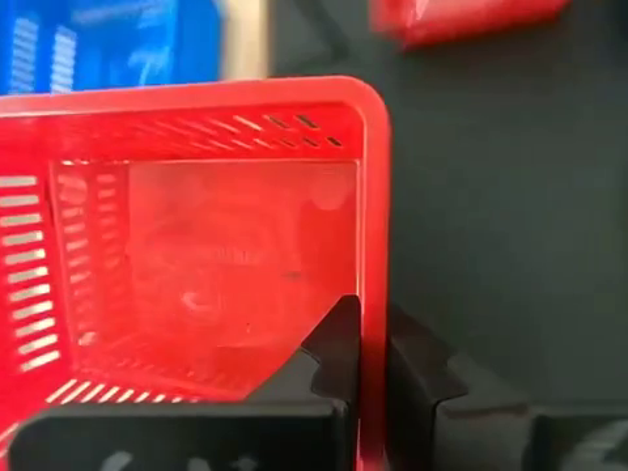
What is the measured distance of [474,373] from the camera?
0.06m

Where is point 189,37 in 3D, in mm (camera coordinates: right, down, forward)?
(-67, -106, 228)

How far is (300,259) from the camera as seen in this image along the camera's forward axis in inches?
5.97

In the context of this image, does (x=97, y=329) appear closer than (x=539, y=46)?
Yes

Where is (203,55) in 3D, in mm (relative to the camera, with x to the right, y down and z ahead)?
(-64, -104, 247)

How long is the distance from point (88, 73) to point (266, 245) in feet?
0.83

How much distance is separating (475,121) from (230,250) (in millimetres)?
274

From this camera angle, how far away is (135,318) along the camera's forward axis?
17.6 centimetres

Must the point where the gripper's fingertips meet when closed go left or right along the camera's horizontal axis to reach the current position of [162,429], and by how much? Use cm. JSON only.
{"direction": "left", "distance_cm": 2.6}

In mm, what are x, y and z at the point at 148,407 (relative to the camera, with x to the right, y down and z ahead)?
(-14, 14, 35)

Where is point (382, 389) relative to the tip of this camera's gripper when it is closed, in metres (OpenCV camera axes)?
(0.000, 0.010, -0.027)

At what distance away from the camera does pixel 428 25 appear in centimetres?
33.8

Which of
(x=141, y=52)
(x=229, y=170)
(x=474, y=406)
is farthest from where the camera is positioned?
(x=141, y=52)

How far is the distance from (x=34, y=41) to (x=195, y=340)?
25.6 cm

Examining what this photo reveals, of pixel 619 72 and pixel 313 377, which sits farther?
pixel 619 72

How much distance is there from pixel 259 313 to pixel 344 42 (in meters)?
0.33

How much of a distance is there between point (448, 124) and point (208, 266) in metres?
0.27

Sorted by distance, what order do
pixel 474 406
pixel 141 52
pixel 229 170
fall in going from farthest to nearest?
pixel 141 52, pixel 229 170, pixel 474 406

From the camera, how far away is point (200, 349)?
16.9 centimetres

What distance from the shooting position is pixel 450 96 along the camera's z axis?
1.182 ft

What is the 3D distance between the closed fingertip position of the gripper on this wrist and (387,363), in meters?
0.03

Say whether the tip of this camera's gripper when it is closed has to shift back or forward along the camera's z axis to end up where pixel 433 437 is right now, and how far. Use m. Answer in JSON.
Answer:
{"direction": "back", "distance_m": 0.052}

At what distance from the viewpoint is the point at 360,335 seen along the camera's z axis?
0.08m

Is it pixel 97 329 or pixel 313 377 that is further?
pixel 97 329

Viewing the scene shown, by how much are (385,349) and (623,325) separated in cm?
31.3

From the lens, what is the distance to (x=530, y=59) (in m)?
0.34

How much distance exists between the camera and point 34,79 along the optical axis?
0.29 metres
